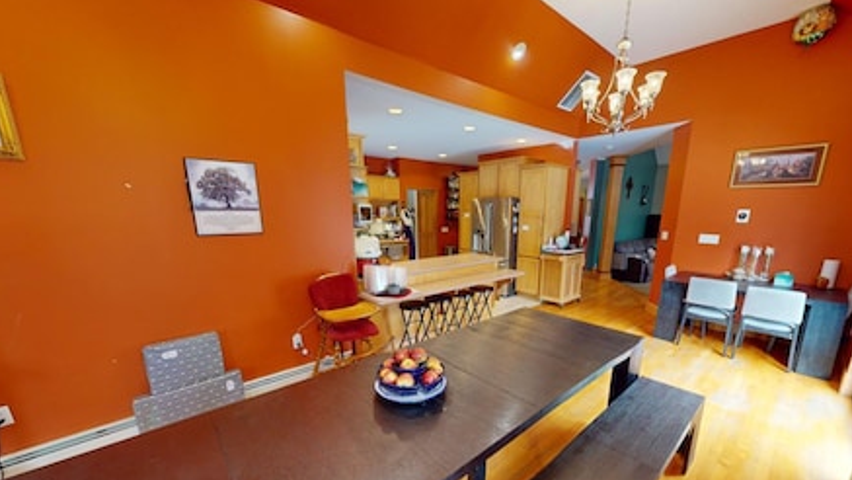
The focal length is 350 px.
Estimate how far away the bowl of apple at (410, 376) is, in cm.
131.6
